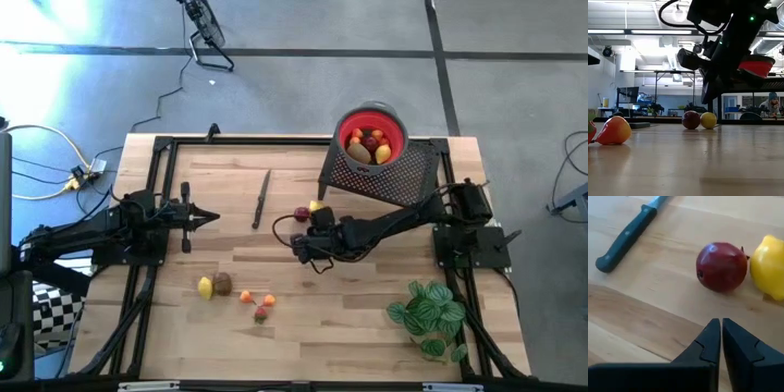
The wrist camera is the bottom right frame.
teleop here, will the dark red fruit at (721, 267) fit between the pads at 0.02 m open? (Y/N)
N
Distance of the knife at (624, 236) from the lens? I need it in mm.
220 mm
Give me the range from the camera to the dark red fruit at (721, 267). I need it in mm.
151 mm
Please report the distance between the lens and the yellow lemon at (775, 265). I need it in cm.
14.7 cm
